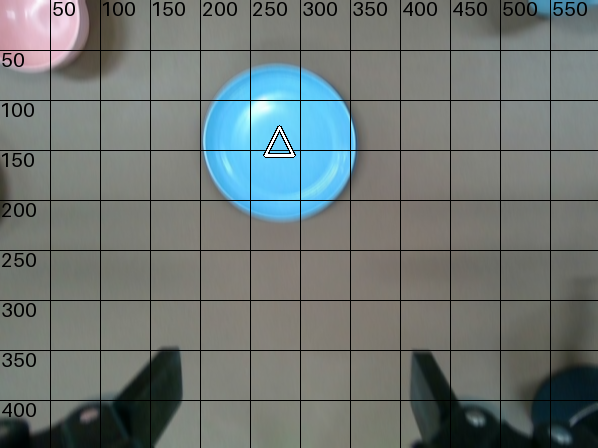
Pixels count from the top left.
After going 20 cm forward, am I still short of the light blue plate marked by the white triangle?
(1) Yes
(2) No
1
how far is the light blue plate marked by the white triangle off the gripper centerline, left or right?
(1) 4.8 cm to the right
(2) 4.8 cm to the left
2
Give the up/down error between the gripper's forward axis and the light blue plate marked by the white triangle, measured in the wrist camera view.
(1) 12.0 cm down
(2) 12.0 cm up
2
